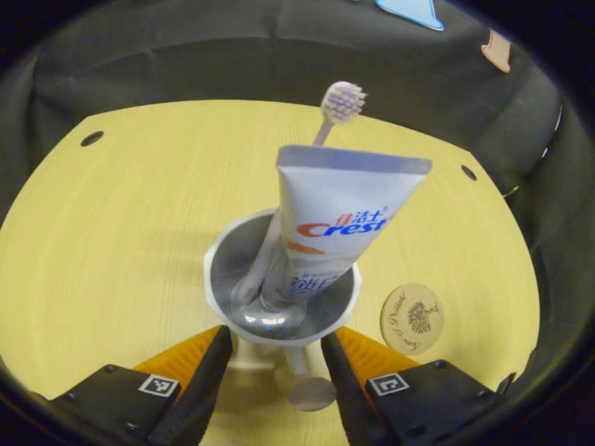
**Question:** Compute the norm of the vector from the round wooden coaster located at (x=412, y=309) to the spot at pixel (x=282, y=359).
A: 4 in
B: 6 in
C: 2 in
D: 1 in
**Answer:** B

**Question:** Compute the norm of the vector from the wooden desktop located at (x=112, y=217) to the spot at pixel (x=260, y=81).
A: 29 in
B: 18 in
C: 76 in
D: 47 in
**Answer:** B

**Question:** Compute the norm of the vector from the spot at pixel (x=105, y=165) to the spot at pixel (x=456, y=254).
A: 24 in
B: 15 in
**Answer:** A

**Question:** Compute the norm of the vector from the spot at pixel (x=392, y=269) to the spot at pixel (x=264, y=393).
A: 8 in
B: 6 in
**Answer:** A

**Question:** Next: the spot at pixel (x=175, y=374) or the round wooden coaster located at (x=412, y=309), which is closer to the camera?
A: the round wooden coaster located at (x=412, y=309)
B: the spot at pixel (x=175, y=374)
**Answer:** B

**Question:** Who's farther from the camera here, the spot at pixel (x=282, y=359) or the wooden desktop located at (x=112, y=217)?
A: the spot at pixel (x=282, y=359)
B: the wooden desktop located at (x=112, y=217)
**Answer:** B

